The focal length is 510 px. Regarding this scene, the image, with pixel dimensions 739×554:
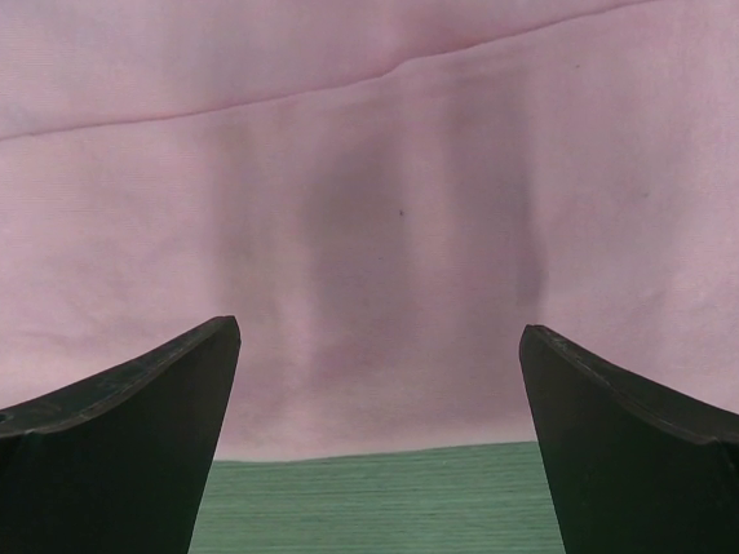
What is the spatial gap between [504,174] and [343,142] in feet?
0.174

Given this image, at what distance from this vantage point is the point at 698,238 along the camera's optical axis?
15.6cm

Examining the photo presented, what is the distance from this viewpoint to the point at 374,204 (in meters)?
0.168

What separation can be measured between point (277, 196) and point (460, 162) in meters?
0.062

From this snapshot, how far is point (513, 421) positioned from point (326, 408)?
68mm

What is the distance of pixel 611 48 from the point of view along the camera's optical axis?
0.482 ft

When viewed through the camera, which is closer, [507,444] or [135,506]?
[135,506]

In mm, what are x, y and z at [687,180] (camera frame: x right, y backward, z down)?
(99, -153, -30)

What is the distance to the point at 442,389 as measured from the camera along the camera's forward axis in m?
0.180

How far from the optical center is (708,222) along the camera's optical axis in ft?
0.507

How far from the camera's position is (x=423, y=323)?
0.175 meters

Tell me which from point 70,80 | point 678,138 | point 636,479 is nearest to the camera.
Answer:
point 636,479

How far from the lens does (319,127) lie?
0.539ft

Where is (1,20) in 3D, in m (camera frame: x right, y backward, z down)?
(-0.122, -0.170, -0.085)

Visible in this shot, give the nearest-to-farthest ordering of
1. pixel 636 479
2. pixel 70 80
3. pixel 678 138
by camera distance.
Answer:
pixel 636 479
pixel 678 138
pixel 70 80

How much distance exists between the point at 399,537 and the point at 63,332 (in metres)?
0.151

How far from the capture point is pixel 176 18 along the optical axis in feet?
0.533

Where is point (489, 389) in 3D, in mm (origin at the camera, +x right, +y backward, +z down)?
(42, -178, 40)

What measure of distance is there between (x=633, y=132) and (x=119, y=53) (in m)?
0.167

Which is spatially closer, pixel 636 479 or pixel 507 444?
pixel 636 479

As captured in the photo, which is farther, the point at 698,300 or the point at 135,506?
the point at 698,300

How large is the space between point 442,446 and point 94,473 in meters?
0.131

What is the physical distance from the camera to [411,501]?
19.2 centimetres
